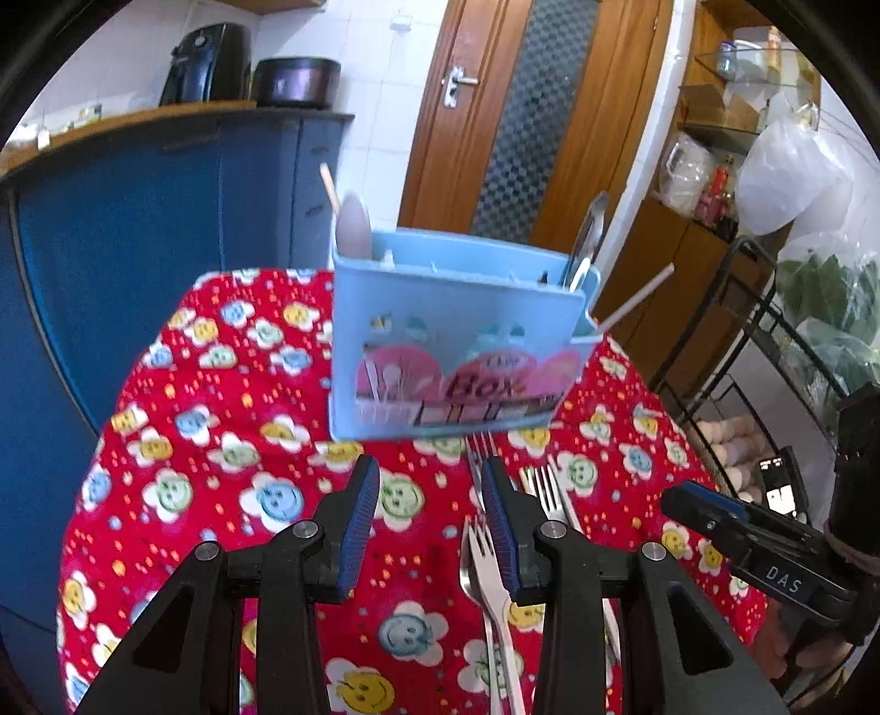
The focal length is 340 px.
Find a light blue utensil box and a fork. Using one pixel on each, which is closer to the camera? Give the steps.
Light blue utensil box: pixel (457, 341), depth ≈ 18.8 cm
Fork: pixel (484, 572), depth ≈ 16.7 cm
Compare the depths: 16.7 < 18.8
Answer: fork
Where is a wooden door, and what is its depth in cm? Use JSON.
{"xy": [528, 110], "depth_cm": 94.8}
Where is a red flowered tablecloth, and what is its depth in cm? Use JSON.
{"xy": [231, 440], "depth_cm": 21.4}
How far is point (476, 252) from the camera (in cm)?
22.0
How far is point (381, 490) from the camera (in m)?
0.20
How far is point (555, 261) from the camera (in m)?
0.24
